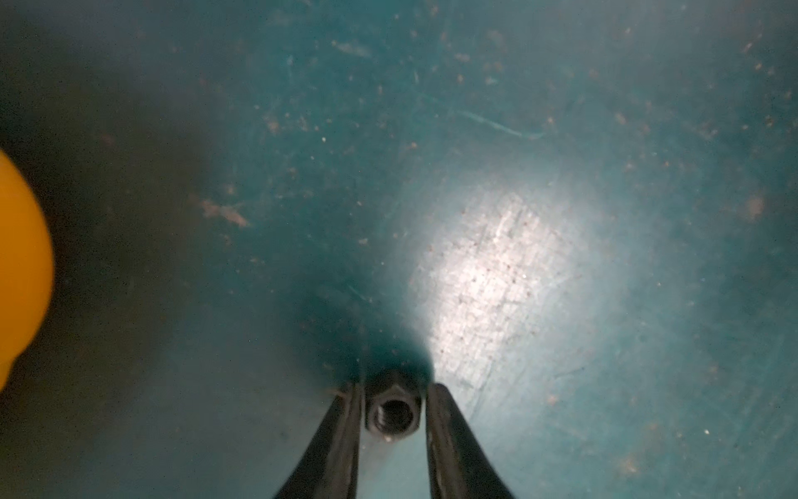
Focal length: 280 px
Query: Planning a pinch grasp on the nut: how wide is it, in inches? Tell me briefly.
Result: Something like 0.7 in.
Query: What distance is the nut from the camera at, in inches? Tell me briefly.
Result: The nut sits about 3.4 in away.
